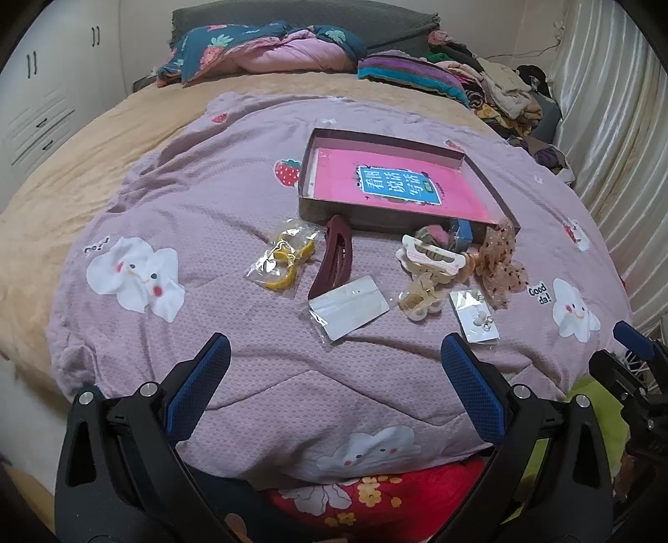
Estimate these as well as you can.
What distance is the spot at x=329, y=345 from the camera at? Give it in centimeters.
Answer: 20.8 cm
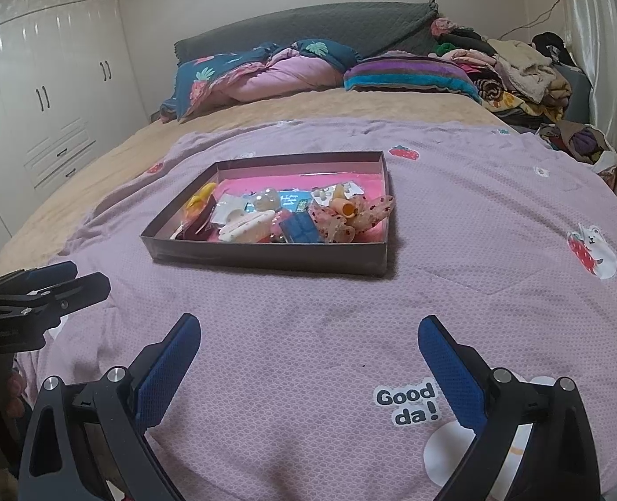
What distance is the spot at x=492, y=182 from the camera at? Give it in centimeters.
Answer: 33.3 cm
